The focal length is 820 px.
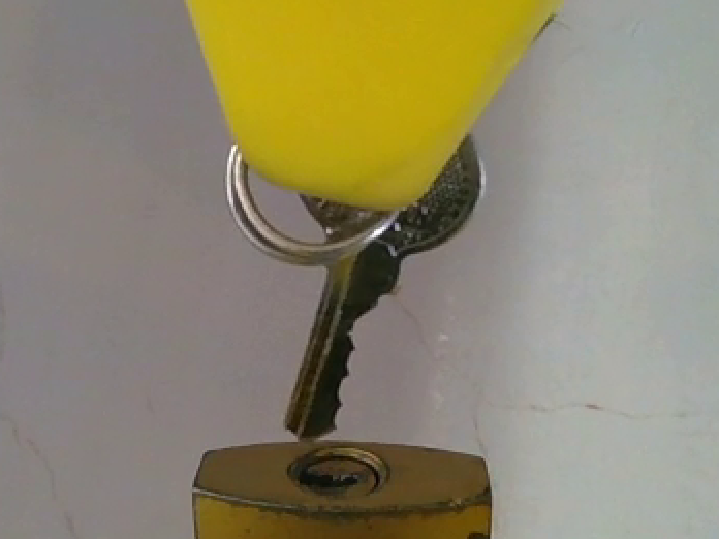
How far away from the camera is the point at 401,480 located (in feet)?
0.27

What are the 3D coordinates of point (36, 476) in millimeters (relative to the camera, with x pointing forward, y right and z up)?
(338, -138, -88)

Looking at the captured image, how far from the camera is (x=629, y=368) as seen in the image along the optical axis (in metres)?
0.22

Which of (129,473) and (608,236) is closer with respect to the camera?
(608,236)

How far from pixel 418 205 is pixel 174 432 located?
0.26 metres

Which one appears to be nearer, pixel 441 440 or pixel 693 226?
pixel 693 226

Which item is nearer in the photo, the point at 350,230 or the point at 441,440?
the point at 350,230

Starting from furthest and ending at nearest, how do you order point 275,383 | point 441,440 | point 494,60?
point 275,383 > point 441,440 > point 494,60

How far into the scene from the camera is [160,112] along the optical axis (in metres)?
0.36

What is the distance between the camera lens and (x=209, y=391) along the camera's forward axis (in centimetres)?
30.0

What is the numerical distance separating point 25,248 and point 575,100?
0.872ft

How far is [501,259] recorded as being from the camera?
0.25 m

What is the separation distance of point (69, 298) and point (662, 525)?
261 mm

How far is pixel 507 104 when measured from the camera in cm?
26.8

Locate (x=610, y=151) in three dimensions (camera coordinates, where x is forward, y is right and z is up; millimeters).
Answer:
(245, 74, 35)

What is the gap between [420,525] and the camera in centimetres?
7.6

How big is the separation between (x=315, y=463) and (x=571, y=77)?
20.4cm

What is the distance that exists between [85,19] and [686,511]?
1.179 feet

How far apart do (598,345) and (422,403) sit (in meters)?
0.06

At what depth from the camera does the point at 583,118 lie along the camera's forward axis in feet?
0.83

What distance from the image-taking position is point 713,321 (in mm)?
216

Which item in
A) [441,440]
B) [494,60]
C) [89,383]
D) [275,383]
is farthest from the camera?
[89,383]

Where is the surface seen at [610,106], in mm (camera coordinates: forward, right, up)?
(249, 76, 49)
